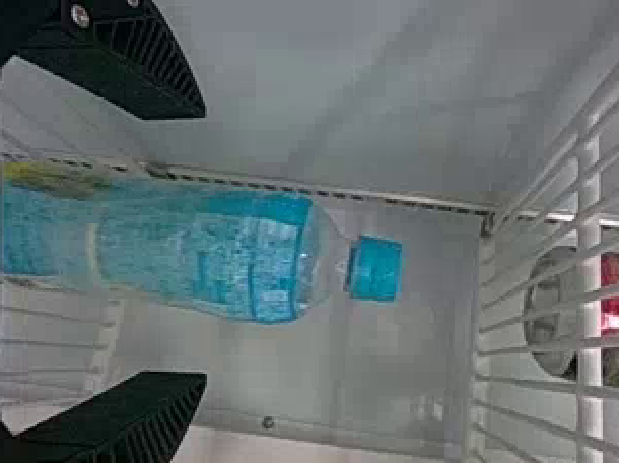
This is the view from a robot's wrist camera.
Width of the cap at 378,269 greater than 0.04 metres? no
